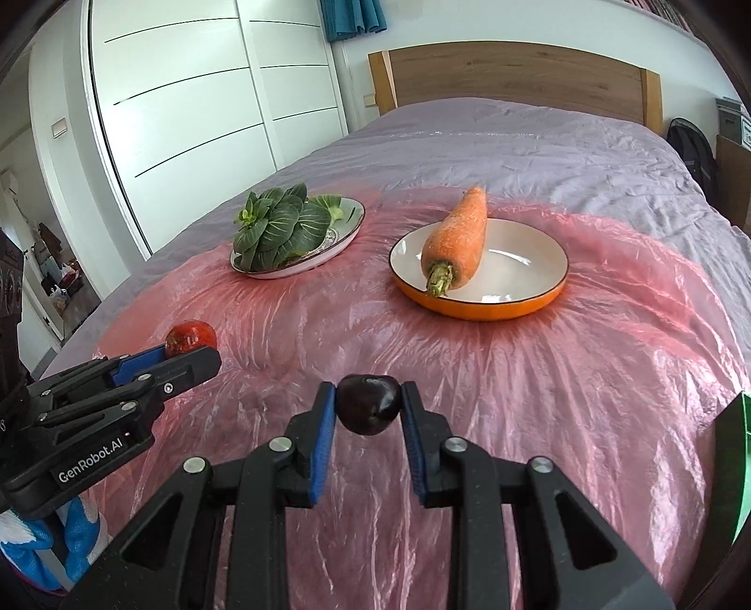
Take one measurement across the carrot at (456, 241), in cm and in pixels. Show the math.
Physical span ≈ 4.6 cm
Edges: (438, 226), (480, 262)
Span in pixels = sqrt((480 - 438)^2 + (262 - 226)^2) = 55 px
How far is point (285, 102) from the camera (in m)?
1.080
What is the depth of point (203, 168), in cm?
86.4
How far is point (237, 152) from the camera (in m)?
0.968
